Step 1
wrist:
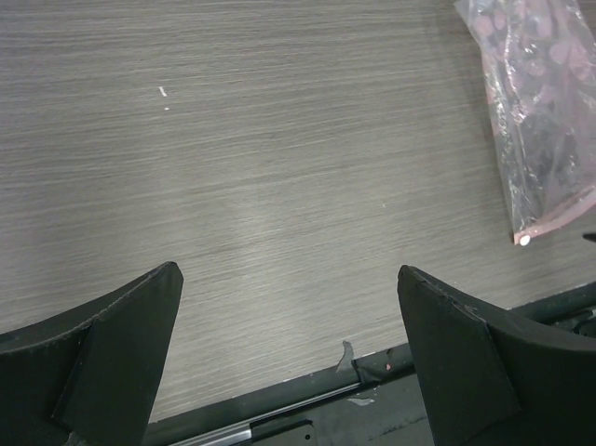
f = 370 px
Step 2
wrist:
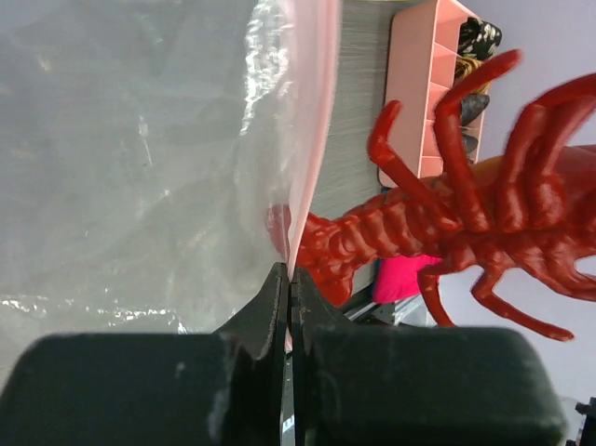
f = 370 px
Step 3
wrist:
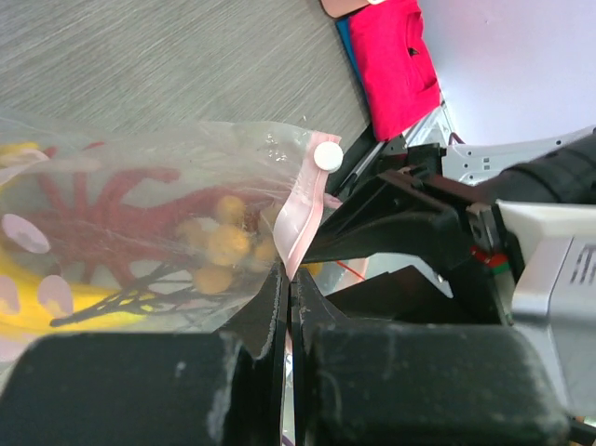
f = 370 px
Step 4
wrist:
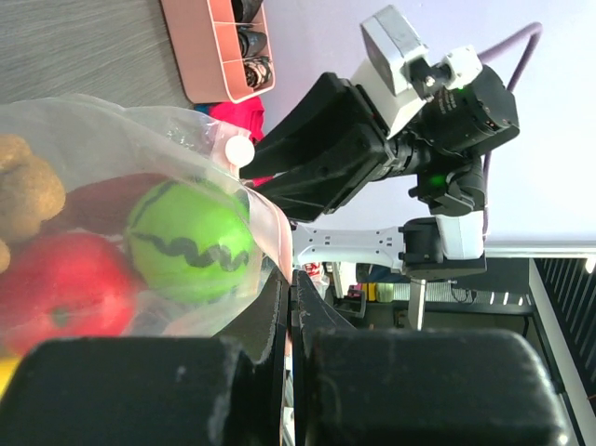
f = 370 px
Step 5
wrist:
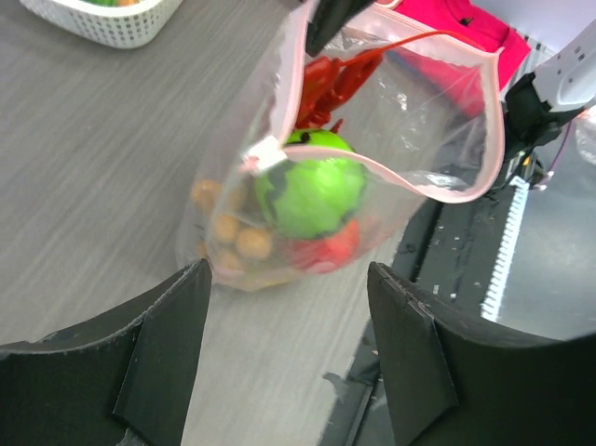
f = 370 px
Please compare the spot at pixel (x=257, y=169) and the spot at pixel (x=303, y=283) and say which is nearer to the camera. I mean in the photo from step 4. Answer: The spot at pixel (x=303, y=283).
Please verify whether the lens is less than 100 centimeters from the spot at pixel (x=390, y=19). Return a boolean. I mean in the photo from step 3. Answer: True
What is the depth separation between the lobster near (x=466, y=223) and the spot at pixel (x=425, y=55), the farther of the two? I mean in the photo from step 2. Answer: 37.0 centimeters.
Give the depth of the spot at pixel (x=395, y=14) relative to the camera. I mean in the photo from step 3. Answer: 62.9 centimeters.
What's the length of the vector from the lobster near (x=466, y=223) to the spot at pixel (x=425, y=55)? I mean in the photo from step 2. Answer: 46.2 centimeters.
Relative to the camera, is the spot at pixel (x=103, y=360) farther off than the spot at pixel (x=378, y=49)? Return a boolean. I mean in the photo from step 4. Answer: False
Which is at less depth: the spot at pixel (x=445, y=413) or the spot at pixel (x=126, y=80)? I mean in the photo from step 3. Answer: The spot at pixel (x=445, y=413).
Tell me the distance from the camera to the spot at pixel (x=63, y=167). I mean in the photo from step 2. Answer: 31.9 centimeters.
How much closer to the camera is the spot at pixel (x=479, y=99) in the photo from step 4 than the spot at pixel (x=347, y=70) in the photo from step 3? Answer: 35.9 centimeters.
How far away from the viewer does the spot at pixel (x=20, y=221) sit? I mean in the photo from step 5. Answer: 41.4 centimeters.
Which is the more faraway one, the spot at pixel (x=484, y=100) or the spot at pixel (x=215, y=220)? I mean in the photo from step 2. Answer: The spot at pixel (x=484, y=100).
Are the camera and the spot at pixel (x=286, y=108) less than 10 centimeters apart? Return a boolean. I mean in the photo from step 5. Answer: False
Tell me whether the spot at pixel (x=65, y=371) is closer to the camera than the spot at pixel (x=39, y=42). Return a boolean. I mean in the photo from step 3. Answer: True
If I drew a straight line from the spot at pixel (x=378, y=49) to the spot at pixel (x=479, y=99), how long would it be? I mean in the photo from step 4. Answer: 9.6 centimeters.
